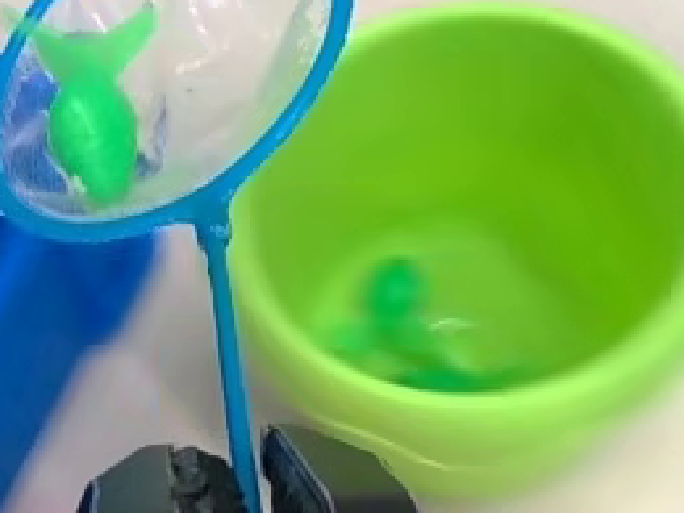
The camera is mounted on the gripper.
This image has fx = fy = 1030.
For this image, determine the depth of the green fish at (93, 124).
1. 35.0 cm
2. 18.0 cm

2

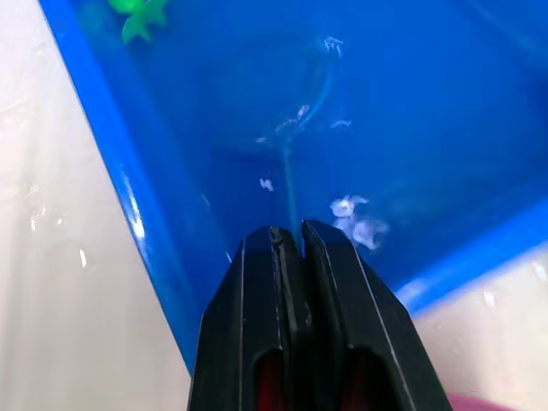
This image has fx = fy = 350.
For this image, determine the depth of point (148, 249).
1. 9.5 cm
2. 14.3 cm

1

